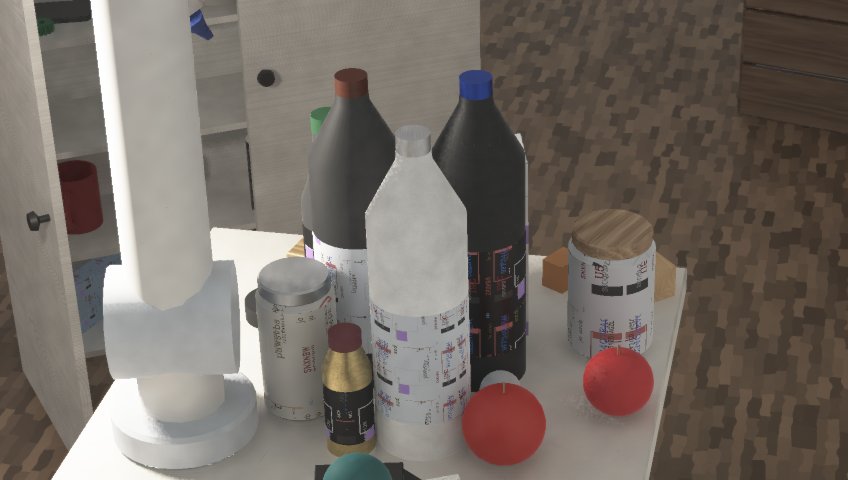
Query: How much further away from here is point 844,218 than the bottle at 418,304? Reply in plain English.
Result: 1.76 m.
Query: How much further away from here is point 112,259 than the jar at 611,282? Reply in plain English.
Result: 1.35 m.
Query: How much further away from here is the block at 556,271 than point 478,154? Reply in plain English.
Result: 0.26 m.
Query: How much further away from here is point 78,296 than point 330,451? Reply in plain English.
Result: 1.35 m.
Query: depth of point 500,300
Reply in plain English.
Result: 1.75 m or so.
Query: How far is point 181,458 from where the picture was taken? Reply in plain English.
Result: Point 181,458 sits about 1.70 m away.
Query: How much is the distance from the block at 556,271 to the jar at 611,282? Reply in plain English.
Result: ~0.16 m
